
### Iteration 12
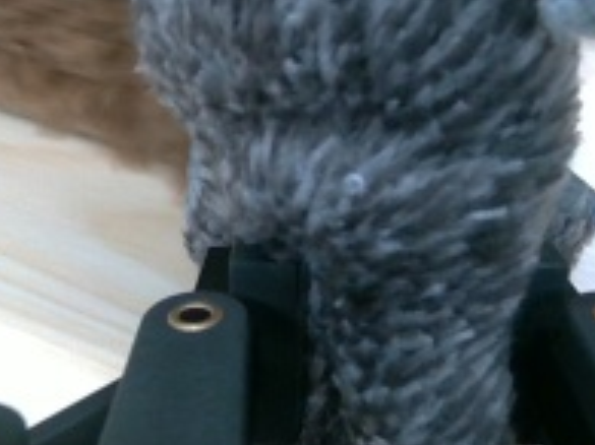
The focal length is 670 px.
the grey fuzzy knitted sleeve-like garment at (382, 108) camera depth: 65 millimetres

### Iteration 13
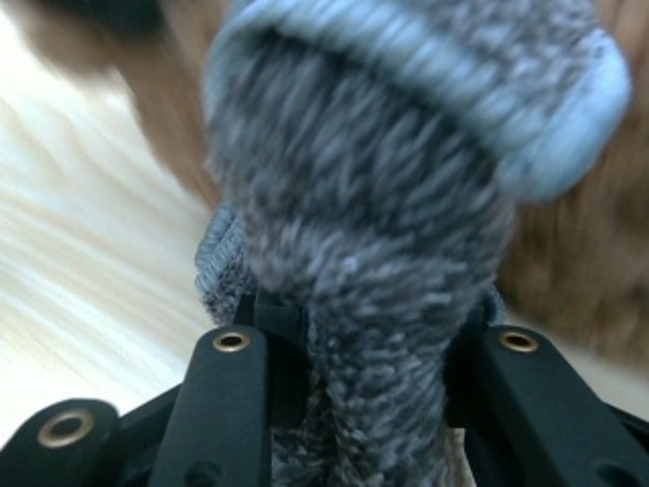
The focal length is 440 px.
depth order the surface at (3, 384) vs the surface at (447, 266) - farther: the surface at (3, 384)
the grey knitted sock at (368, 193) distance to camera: 64 millimetres

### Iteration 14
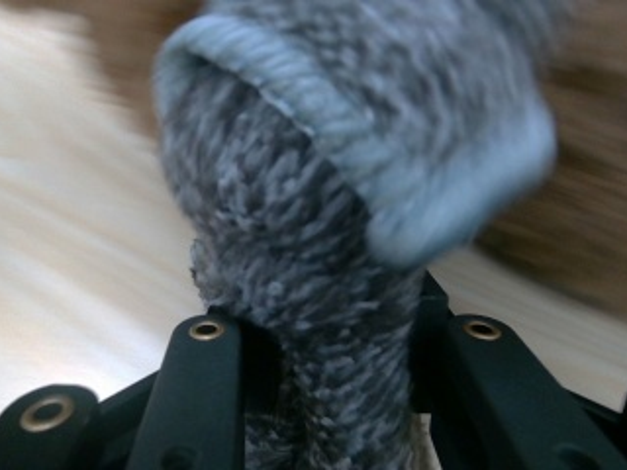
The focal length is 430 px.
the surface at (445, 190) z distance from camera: 64 millimetres
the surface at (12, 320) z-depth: 138 millimetres
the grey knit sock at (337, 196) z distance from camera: 64 millimetres
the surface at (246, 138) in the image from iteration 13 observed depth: 67 millimetres
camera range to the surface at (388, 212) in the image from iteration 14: 64 millimetres
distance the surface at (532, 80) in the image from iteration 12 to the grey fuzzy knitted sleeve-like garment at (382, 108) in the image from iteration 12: 14 millimetres
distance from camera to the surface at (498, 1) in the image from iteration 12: 59 millimetres
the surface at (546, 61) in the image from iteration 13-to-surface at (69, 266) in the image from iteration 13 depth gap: 111 millimetres
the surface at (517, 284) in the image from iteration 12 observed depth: 72 millimetres
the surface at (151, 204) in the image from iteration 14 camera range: 153 millimetres
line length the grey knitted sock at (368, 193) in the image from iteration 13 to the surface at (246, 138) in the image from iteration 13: 20 millimetres
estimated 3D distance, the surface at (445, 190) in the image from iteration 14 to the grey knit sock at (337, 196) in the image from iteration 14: 16 millimetres
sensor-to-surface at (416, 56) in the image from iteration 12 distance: 62 millimetres
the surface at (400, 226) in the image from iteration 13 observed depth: 65 millimetres
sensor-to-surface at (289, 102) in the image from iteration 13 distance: 64 millimetres
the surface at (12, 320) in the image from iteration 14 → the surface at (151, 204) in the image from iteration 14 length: 61 millimetres
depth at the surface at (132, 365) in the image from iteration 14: 132 millimetres
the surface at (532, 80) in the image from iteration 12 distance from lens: 62 millimetres
